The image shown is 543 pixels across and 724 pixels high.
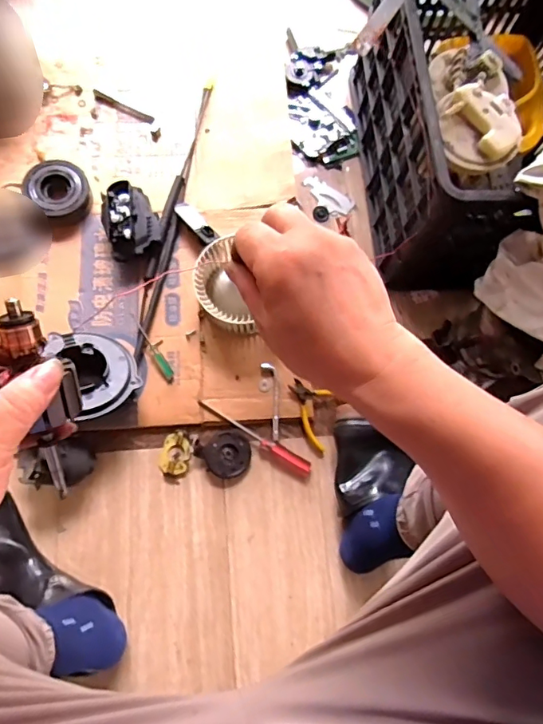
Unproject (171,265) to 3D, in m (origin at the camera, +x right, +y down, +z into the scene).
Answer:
(-0.167, -0.160, 0.829)

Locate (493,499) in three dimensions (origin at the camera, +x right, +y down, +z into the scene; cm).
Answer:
(12.3, 7.6, 27.8)

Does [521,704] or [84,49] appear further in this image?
[84,49]

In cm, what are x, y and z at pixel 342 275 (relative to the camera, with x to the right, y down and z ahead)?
(3.9, -4.8, 27.6)

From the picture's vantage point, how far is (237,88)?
0.920 metres

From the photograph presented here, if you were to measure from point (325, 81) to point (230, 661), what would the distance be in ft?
3.313

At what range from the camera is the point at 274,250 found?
27.5 centimetres

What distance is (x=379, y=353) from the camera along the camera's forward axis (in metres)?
0.278

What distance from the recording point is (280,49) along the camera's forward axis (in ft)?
3.181

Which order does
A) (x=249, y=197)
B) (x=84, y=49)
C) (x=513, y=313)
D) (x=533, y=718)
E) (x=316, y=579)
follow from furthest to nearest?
(x=84, y=49) → (x=249, y=197) → (x=316, y=579) → (x=513, y=313) → (x=533, y=718)

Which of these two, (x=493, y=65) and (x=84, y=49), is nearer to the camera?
(x=493, y=65)

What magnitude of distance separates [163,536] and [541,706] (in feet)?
1.717

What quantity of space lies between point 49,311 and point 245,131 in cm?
46.1

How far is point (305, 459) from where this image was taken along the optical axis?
78.0 centimetres

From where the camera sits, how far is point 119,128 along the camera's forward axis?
35.88 inches

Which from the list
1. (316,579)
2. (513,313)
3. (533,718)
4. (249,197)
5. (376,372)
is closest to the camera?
(376,372)

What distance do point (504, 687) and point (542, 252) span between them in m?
0.498

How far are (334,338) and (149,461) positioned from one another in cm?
55.5

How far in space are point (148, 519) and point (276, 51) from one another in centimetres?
88.5

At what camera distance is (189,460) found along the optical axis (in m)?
0.757

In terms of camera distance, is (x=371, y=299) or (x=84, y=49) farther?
(x=84, y=49)

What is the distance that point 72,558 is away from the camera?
2.346 feet

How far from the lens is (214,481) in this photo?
75.6cm
